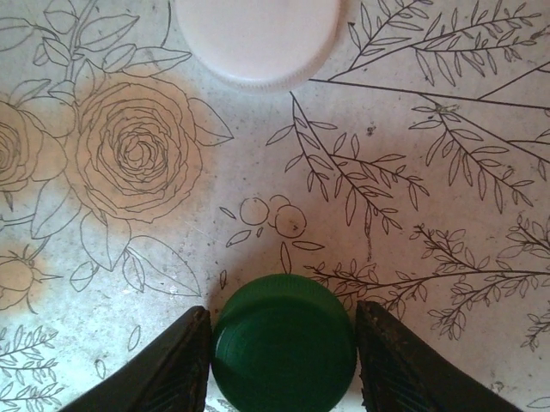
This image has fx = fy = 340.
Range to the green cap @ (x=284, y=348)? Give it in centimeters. 8.4
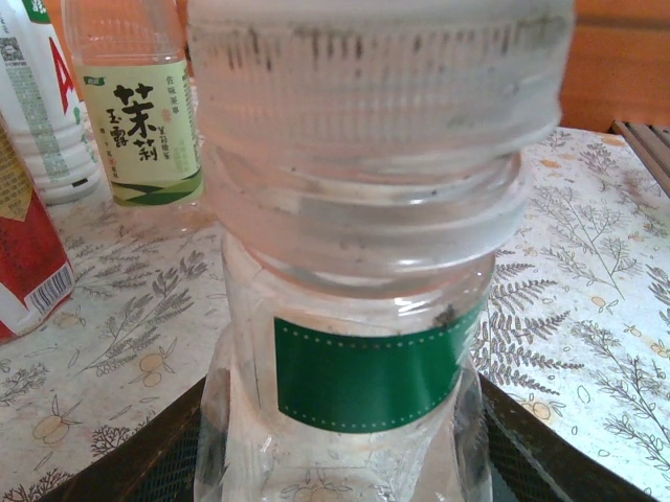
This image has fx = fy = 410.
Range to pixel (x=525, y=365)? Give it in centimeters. 21.1
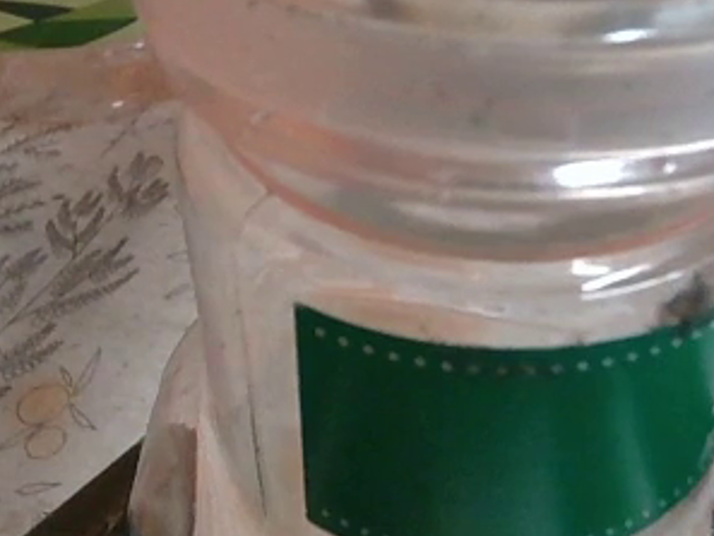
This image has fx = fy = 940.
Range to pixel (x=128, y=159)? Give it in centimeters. 28.7
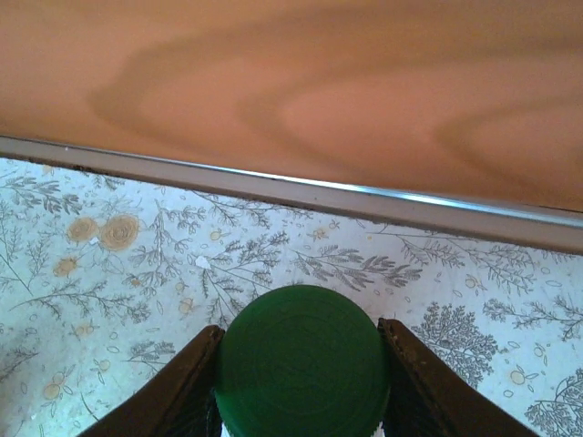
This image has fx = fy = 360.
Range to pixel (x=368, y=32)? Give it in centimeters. 22.8
